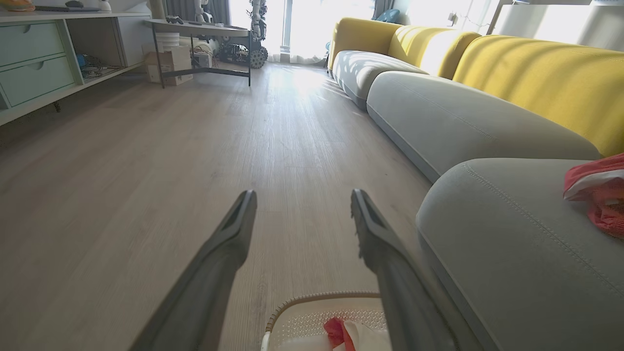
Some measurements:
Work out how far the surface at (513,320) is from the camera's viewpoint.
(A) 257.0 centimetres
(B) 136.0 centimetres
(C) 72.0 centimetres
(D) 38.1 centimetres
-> D
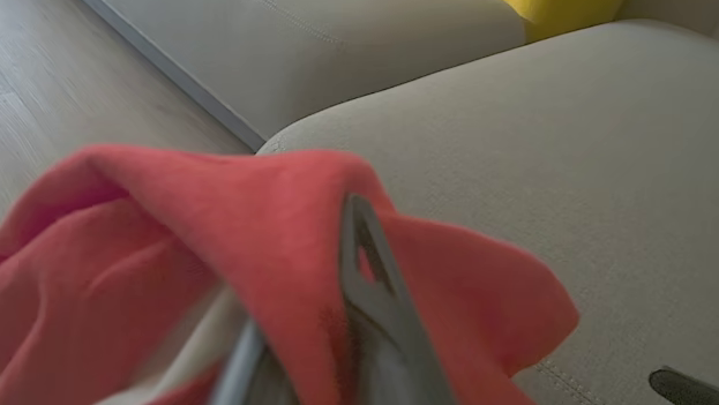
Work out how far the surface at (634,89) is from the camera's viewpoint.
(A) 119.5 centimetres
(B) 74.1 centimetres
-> B
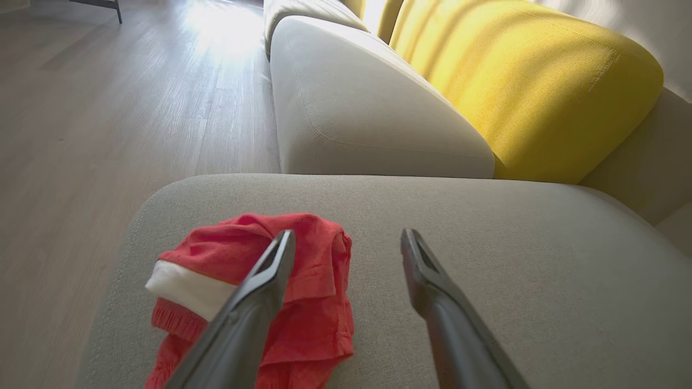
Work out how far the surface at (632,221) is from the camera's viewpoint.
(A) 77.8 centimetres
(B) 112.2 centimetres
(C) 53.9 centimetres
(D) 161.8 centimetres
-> C
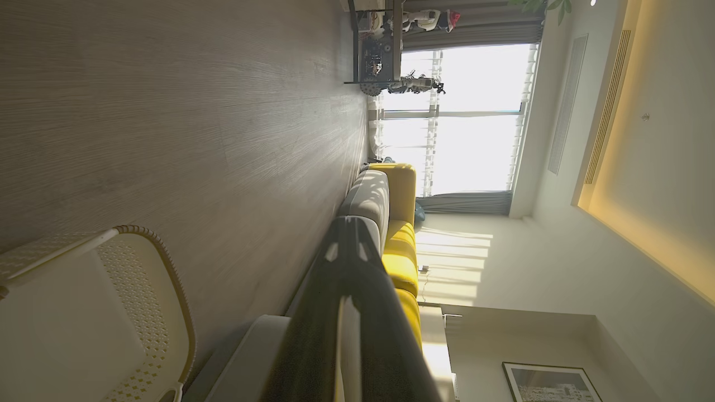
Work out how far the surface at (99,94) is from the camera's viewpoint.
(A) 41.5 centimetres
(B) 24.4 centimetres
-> A
